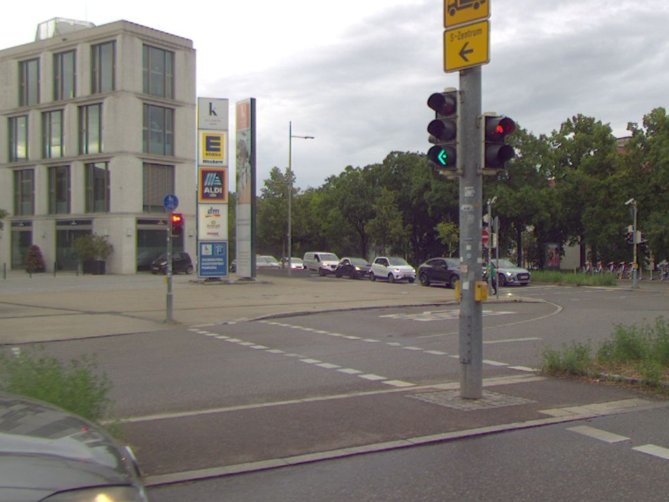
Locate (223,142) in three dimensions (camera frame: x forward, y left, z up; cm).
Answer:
(3775, 603, 569)

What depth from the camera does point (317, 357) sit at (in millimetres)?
10694

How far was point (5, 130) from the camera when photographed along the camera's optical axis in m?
54.2

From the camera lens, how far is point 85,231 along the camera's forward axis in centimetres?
4641

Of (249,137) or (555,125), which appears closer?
(249,137)

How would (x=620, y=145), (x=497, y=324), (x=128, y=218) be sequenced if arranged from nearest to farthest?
(x=497, y=324)
(x=128, y=218)
(x=620, y=145)

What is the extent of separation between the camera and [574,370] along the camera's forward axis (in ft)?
28.6

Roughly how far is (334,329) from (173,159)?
3812 cm

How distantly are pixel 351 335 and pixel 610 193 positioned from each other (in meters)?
46.9

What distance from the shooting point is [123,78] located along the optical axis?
4676 cm

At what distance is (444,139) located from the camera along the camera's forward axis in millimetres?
7230

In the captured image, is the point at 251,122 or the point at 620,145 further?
the point at 620,145

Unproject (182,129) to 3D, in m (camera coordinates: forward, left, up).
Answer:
(50.69, 11.05, 8.50)

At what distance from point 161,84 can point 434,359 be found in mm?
43609

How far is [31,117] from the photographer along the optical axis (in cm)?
5176

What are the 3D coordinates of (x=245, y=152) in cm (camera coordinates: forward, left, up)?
(3758, 482, 514)

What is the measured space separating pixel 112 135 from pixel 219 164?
12.9 metres

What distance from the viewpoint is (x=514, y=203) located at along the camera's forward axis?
55.4 m

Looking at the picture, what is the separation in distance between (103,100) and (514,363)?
4326 cm

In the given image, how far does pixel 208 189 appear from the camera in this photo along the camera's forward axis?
1480 inches

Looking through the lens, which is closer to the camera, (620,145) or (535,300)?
(535,300)

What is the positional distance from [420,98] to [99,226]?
4376 centimetres

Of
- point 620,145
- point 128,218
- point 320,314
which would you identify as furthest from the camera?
point 620,145
